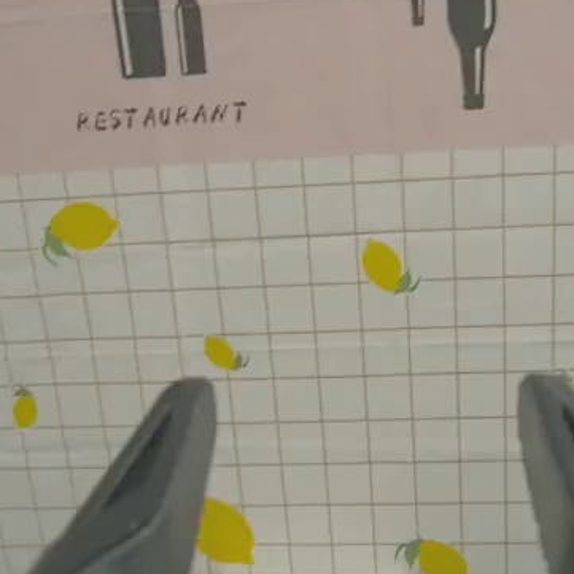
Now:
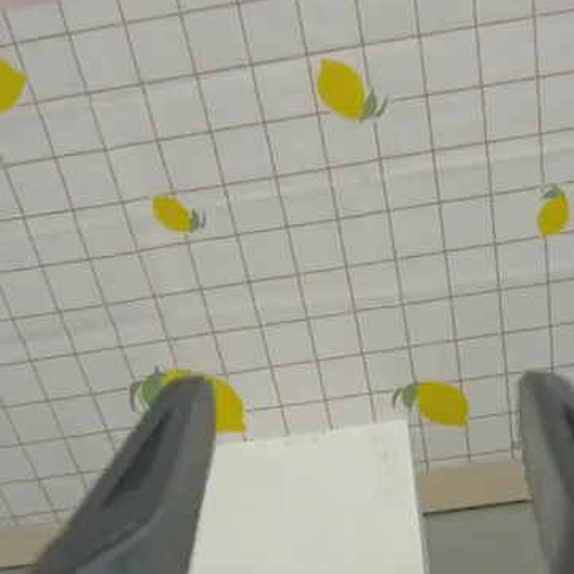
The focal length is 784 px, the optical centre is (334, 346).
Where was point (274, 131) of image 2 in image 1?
[319, 293]
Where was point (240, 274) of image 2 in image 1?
[271, 414]
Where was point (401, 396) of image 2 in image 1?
[403, 551]
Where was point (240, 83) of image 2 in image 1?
[296, 250]
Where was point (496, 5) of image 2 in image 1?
[522, 212]
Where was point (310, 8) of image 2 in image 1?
[364, 197]
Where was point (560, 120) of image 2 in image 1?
[571, 314]
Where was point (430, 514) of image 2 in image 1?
out of view
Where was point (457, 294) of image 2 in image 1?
[466, 460]
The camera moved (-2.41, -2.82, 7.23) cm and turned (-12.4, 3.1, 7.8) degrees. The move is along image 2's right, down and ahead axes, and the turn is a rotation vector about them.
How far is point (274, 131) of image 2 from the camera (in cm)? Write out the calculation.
Match in image 1: (319, 293)
Lens distortion: small
Corrected for the turn = (319, 293) rotated by (12.4, -3.1, -7.8) degrees = (256, 123)
Parallax in x = 256 - 274 = -18 px
Pixels from centre = 256 - 334 = -78 px
Depth = (focal length · move right - pixels from centre · move ahead) / parallax = (784 · (-2.41) - (-78) · 7.23) / (-18) = (-1889.44 - (-563.94)) / (-18) = -1325.5 / (-18) = 73.6 cm
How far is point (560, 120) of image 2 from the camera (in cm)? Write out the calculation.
Match in image 1: (571, 314)
Lens distortion: small
Corrected for the turn = (571, 314) rotated by (12.4, -3.1, -7.8) degrees = (515, 112)
Parallax in x = 515 - 560 = -45 px
Pixels from centre = 515 - 334 = 181 px
Depth = (focal length · move right - pixels from centre · move ahead) / parallax = (784 · (-2.41) - 181 · 7.23) / (-45) = (-1889.44 - 1308.63) / (-45) = -3198.07 / (-45) = 71.1 cm
